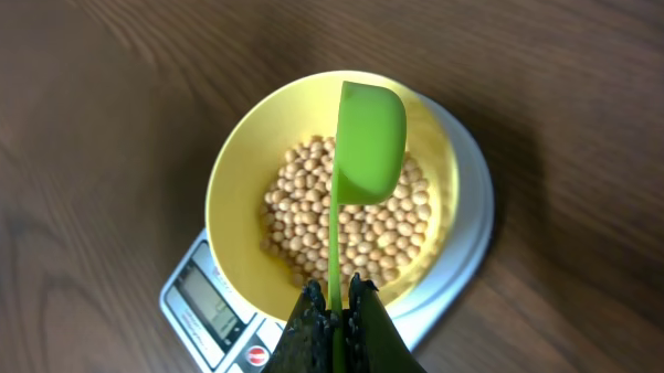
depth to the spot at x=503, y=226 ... 0.207 m
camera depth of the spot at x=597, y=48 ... 0.221 m
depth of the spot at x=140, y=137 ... 0.339 m
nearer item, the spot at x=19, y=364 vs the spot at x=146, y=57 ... The spot at x=19, y=364
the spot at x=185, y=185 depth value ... 0.300 m
